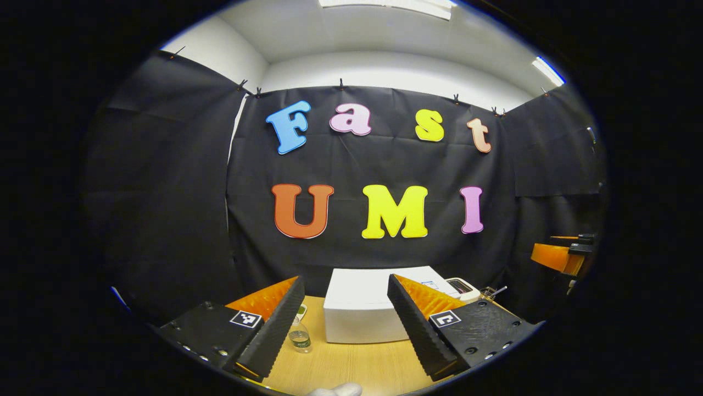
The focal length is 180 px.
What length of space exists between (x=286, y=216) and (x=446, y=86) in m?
1.448

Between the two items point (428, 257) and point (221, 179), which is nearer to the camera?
point (221, 179)

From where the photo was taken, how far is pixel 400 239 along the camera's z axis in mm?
816

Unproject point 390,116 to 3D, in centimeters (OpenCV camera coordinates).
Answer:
(22.8, -52.3, 84.4)

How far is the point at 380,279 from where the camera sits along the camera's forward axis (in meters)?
0.517

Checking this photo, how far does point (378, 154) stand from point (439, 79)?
919 millimetres

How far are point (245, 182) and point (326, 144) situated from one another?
0.466 m

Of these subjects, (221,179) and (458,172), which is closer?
(221,179)

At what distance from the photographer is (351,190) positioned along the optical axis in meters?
0.824

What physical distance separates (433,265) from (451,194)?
44.4 cm

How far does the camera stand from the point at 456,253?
31.42 inches

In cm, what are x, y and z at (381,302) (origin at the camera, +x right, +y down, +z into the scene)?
(8.4, 29.6, 37.8)

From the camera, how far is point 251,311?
7.5 centimetres

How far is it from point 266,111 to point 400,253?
3.761 feet

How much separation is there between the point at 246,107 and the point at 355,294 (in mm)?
1186

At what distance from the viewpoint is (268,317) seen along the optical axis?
72 millimetres

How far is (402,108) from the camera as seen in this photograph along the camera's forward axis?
2.785 feet

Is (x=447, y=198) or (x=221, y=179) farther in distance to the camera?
(x=447, y=198)

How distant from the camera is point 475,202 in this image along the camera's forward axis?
31.64 inches

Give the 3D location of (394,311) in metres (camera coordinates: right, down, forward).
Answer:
(0.111, 0.310, 0.345)

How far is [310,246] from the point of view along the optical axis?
31.27 inches
